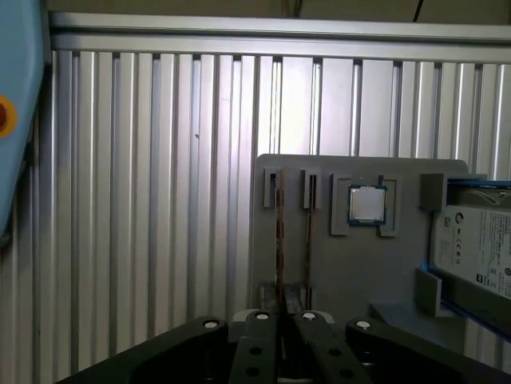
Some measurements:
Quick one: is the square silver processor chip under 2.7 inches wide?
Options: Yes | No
Yes

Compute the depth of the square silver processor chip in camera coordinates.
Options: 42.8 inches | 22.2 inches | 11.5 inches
11.5 inches

